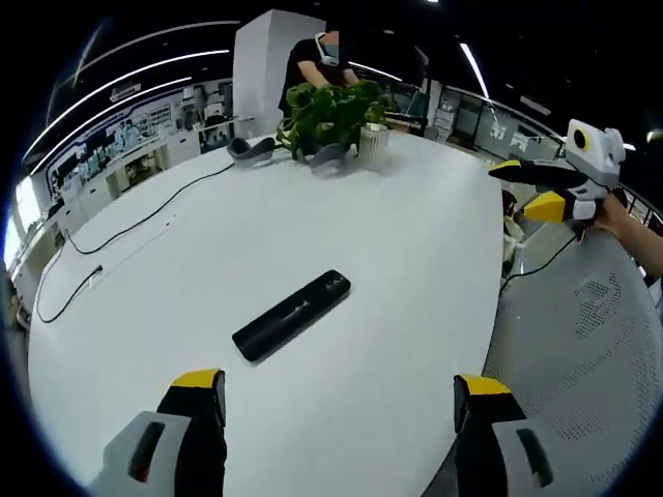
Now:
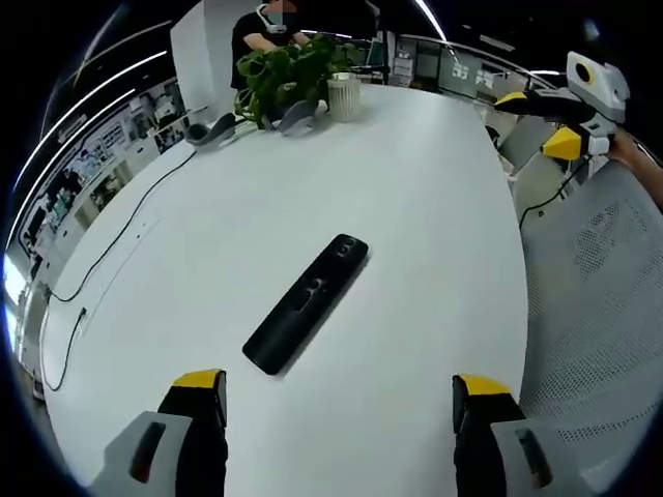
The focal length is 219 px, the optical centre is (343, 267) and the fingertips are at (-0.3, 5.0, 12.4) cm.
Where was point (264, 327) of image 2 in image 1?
[254, 324]
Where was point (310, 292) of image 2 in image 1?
[295, 308]
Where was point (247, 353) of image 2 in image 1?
[235, 340]
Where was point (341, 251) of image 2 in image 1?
[328, 282]
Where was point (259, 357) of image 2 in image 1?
[244, 345]
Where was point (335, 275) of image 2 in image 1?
[317, 301]
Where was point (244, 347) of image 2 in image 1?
[234, 335]
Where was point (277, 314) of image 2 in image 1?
[266, 317]
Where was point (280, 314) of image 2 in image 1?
[268, 317]
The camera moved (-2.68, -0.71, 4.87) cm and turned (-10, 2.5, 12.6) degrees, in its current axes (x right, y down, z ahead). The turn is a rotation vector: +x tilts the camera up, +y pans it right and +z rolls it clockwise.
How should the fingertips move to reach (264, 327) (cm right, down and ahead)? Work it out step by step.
Match in image 1: (254, 324)
Lens distortion: too large to triangulate
Depth by eye ~ 17.0 cm
Right of the camera ~ -6.5 cm
Down from the camera ~ 5.0 cm
From the fingertips = (right, down, depth) - fingertips = (-6.5, 5.0, 17.0) - (-0.3, 5.0, 12.4) = (-6.2, 0.0, 4.6) cm
If I closed now, would that point be between the fingertips? no
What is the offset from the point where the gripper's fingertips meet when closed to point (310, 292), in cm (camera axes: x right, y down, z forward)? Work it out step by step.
Match in image 1: (295, 308)
Lens distortion: too large to triangulate
Depth by eye ~ 18.7 cm
Right of the camera = (x - centre x) * depth / focal length = (310 - 343) * 18.7 / 219 = -2.8 cm
Down from the camera = (y - centre y) * depth / focal length = (292 - 267) * 18.7 / 219 = 2.1 cm
From the fingertips = (right, down, depth) - fingertips = (-2.8, 2.1, 18.7) - (-0.3, 5.0, 12.4) = (-2.5, -2.9, 6.3) cm
If I closed now, would that point be between the fingertips? no
